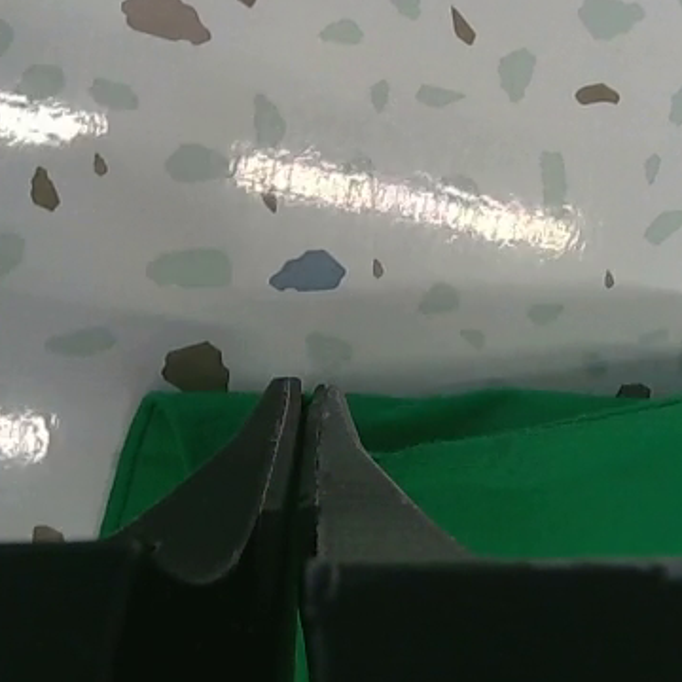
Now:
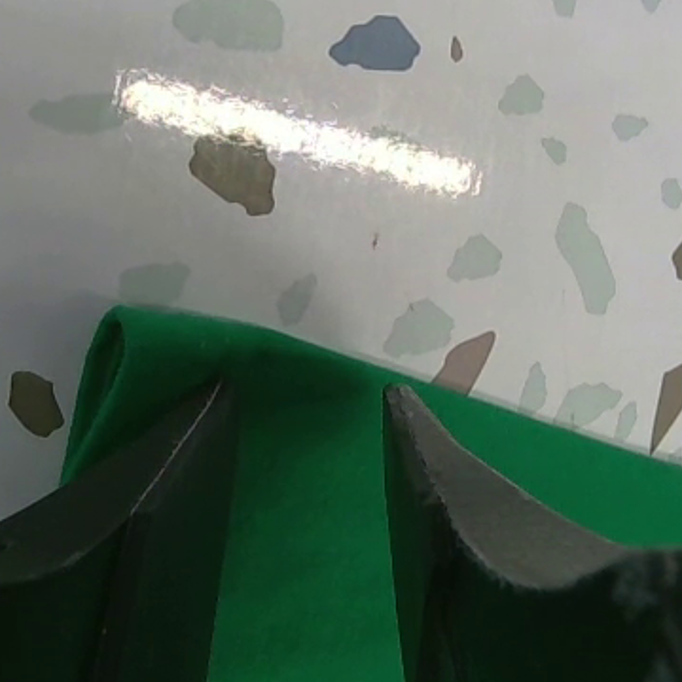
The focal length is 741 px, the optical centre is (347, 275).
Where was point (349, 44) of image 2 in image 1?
[285, 274]
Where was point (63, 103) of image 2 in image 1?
[69, 336]
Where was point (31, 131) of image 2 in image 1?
[46, 357]
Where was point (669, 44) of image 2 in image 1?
[579, 242]
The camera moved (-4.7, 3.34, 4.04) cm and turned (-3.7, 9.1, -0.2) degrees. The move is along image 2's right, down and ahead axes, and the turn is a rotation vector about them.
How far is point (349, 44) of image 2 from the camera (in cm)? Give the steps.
Same point in image 1: (285, 274)
Lens distortion: small
With the camera's turn undone = (285, 274) rotated by (3.7, -9.1, 0.2) degrees = (164, 225)
Disparity in x = 164 - 349 = -185 px
Pixels from centre = 164 - 347 = -183 px
Depth = (focal length × move right - pixels from centre × move ahead) / disparity = (741 × (-4.7) - (-183) × 4.04) / (-185) = (-3482.7 - (-739.32)) / (-185) = -2743.38 / (-185) = 14.8 cm
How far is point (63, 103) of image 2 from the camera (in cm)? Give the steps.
Same point in image 1: (69, 336)
Lens distortion: small
With the camera's turn undone = (69, 336) rotated by (3.7, -9.1, 0.2) degrees = (-74, 290)
Disparity in y = 290 - 103 = 187 px
Pixels from centre = 290 - 275 = 15 px
Depth = (focal length × move down - pixels from centre × move ahead) / disparity = (741 × 3.34 - 15 × 4.04) / 187 = (2474.94 - 60.6) / 187 = 2414.34 / 187 = 12.9 cm
